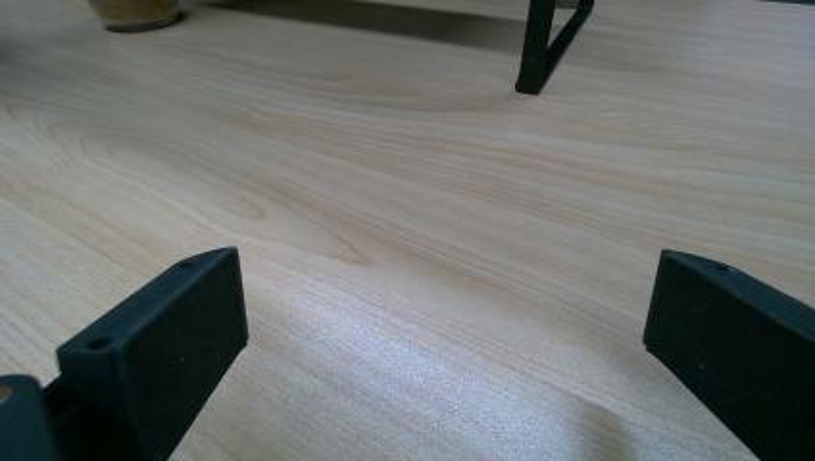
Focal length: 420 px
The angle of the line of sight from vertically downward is 48°.
